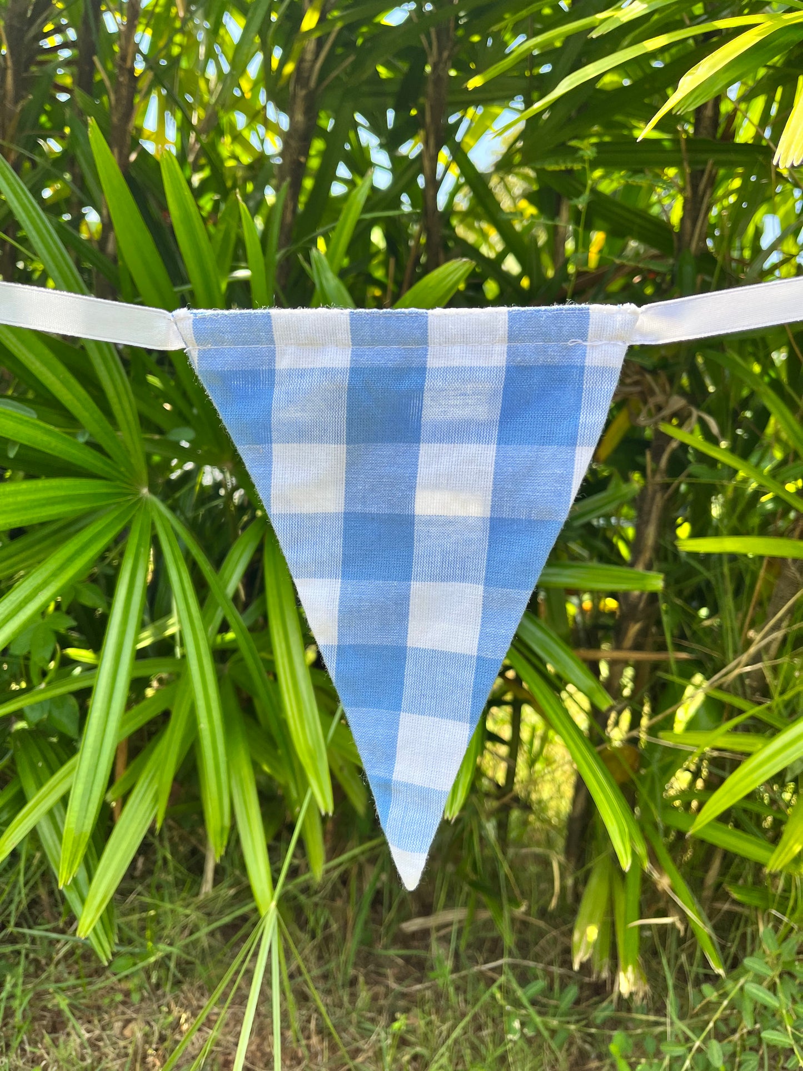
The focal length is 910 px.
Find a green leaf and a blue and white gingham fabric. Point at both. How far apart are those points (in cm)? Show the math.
Green leaf: at (107, 697), depth ≈ 38.0 cm
Blue and white gingham fabric: at (412, 502), depth ≈ 32.5 cm
Offset across the image ≈ 15.0 cm
Depth offset = 38.0 − 32.5 = 5.5 cm
Distance = √(offset across the image² + depth offset²) = √(15.0² + 5.5²) = 16.0 cm
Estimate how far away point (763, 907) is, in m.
0.477
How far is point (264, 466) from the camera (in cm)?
31.7
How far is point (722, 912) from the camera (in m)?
0.514
